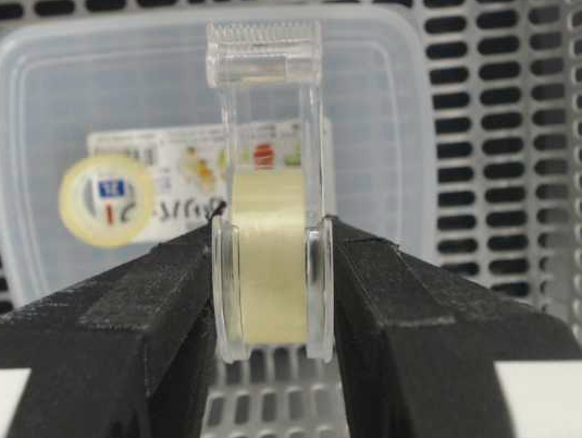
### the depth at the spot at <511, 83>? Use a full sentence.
The spot at <511, 83> has a depth from the camera of 40 centimeters.

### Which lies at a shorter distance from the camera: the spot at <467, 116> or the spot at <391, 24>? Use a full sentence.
Comparing the spot at <467, 116> with the spot at <391, 24>, the nearer to the camera is the spot at <391, 24>.

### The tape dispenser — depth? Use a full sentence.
The camera sees the tape dispenser at a depth of 14 centimeters.

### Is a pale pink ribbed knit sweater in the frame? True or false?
false

